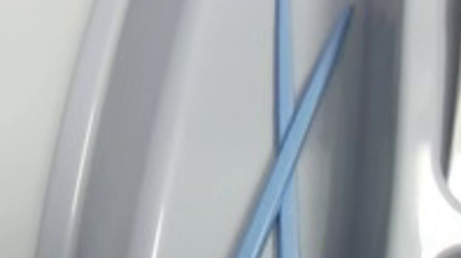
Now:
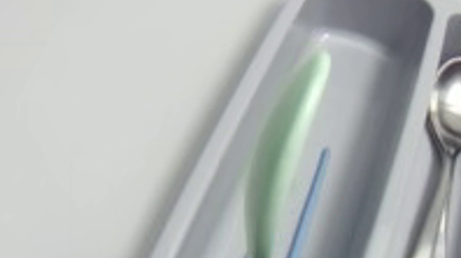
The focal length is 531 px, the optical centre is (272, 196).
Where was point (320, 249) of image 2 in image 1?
[327, 72]
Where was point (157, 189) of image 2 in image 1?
[77, 55]
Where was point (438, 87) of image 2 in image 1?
out of view
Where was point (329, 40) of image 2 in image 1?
out of view
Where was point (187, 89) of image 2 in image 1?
out of view
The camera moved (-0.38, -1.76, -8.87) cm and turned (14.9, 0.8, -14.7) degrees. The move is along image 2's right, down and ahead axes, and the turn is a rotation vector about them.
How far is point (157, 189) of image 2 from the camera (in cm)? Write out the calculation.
Match in image 1: (77, 55)
Lens distortion: too large to triangulate
Depth ≈ 28.2 cm
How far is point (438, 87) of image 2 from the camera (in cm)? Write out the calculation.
Match in image 1: out of view, so can't triangulate
Depth ≈ 31.8 cm
